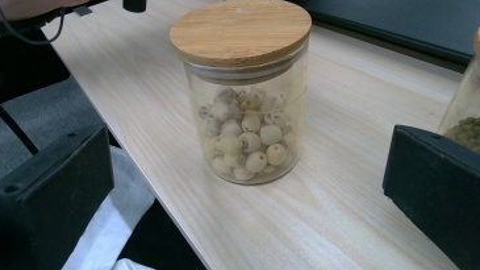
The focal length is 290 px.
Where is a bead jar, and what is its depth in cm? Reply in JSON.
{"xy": [470, 125], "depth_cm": 12.0}
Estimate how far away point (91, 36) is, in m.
0.39
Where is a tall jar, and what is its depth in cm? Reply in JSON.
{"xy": [238, 40], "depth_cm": 13.4}
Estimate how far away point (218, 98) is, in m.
0.14
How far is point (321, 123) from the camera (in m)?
0.21
